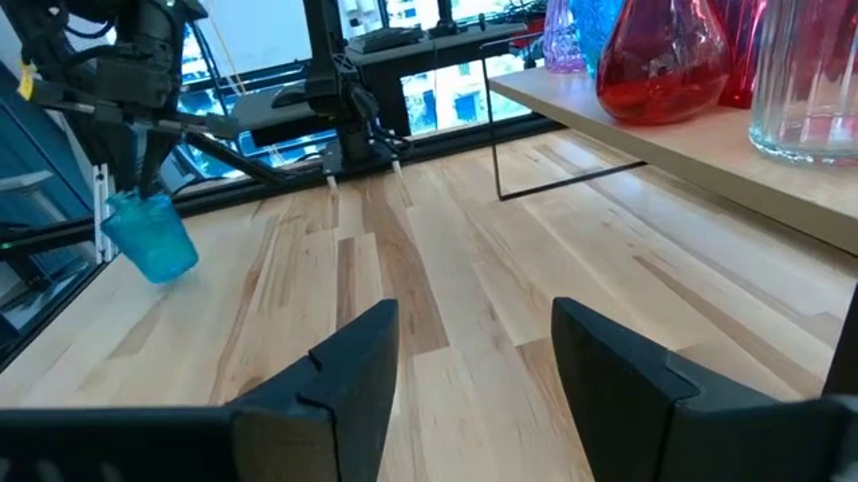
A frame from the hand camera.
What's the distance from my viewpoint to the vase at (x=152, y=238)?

around 44.3 cm

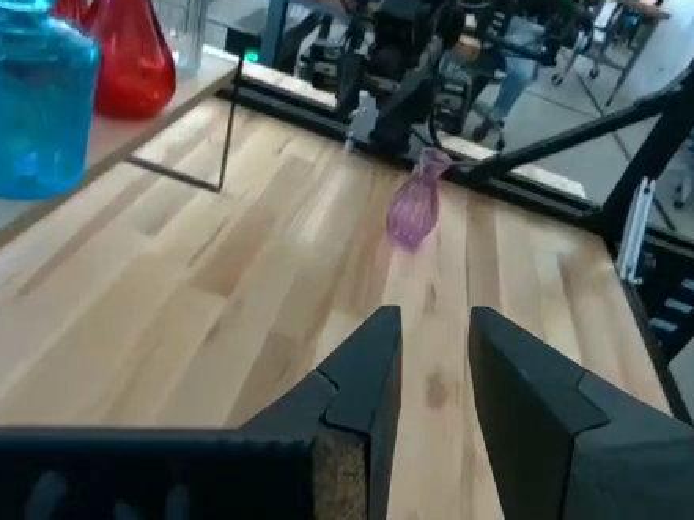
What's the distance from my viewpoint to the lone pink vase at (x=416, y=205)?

around 57.5 cm

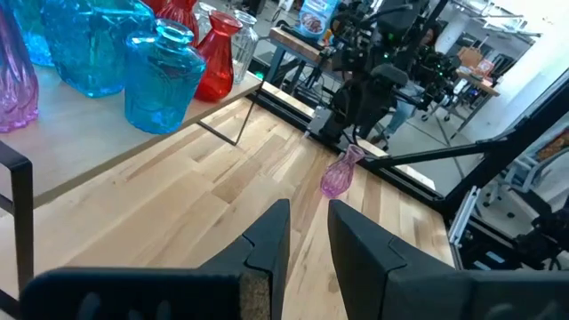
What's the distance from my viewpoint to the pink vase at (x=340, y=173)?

around 57.2 cm

